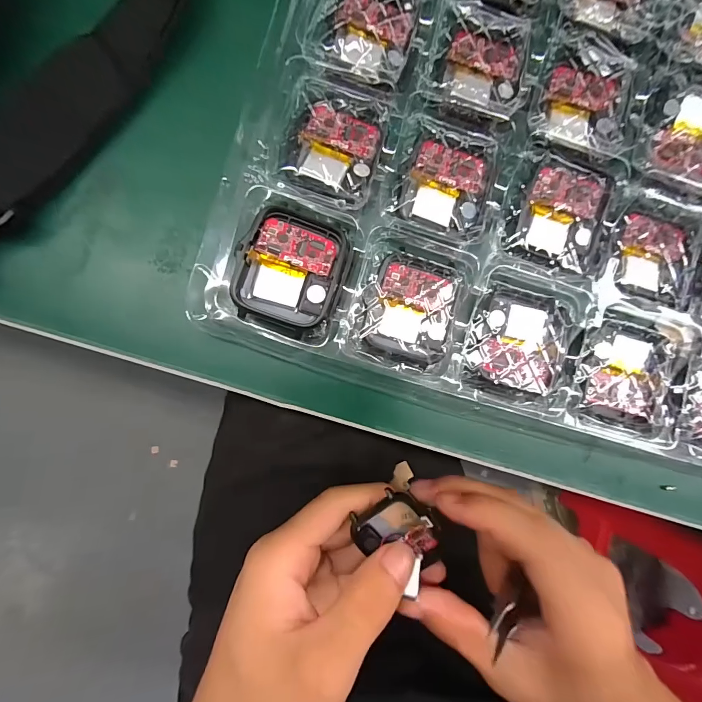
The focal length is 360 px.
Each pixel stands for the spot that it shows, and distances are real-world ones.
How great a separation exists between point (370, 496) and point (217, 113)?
0.196 metres

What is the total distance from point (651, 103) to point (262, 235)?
7.04 inches

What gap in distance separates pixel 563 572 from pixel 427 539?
0.200 feet

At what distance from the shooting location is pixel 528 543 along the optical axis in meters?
0.150

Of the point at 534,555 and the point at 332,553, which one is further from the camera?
the point at 332,553

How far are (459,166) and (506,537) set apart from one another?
0.528 ft

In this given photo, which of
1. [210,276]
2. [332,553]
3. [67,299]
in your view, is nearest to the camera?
[210,276]

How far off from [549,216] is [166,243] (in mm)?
169

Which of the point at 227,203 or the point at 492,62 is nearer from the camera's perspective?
the point at 227,203

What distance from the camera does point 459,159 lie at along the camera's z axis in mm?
156

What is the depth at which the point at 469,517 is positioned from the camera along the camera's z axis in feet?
0.519

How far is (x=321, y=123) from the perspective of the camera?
0.505 feet

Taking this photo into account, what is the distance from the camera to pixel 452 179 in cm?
15.7

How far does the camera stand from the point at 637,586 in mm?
899

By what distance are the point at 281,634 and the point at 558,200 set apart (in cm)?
22.1

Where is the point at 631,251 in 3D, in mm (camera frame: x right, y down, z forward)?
(127, -45, 163)

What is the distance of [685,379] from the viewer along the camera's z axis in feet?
0.504

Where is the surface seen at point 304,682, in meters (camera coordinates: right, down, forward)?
(-0.018, 0.130, 0.140)

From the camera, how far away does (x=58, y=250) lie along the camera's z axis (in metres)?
0.152

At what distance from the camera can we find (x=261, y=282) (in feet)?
0.454

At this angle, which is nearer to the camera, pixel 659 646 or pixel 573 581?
pixel 573 581

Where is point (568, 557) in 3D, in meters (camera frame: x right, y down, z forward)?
(0.091, 0.087, 0.150)

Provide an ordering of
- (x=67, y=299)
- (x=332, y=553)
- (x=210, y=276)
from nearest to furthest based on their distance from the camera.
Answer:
(x=210, y=276)
(x=67, y=299)
(x=332, y=553)
